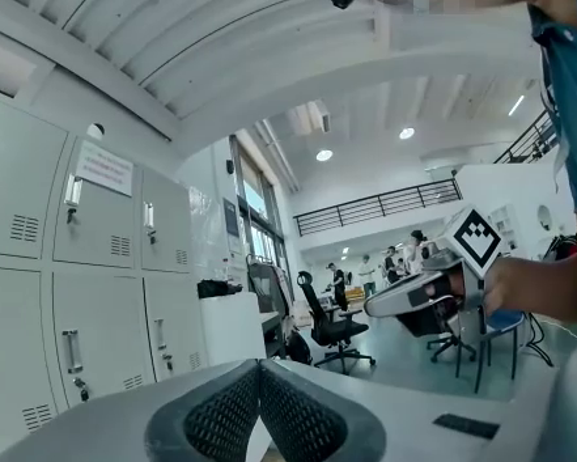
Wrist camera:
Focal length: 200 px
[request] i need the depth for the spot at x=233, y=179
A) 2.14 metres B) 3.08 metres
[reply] B) 3.08 metres
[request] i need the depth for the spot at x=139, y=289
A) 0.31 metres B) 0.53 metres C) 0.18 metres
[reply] B) 0.53 metres
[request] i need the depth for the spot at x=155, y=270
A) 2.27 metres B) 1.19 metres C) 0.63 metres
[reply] C) 0.63 metres
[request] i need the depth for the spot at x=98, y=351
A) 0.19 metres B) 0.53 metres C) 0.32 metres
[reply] C) 0.32 metres
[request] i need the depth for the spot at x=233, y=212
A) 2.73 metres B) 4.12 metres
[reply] A) 2.73 metres
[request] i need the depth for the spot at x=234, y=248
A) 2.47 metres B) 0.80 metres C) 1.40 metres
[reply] A) 2.47 metres
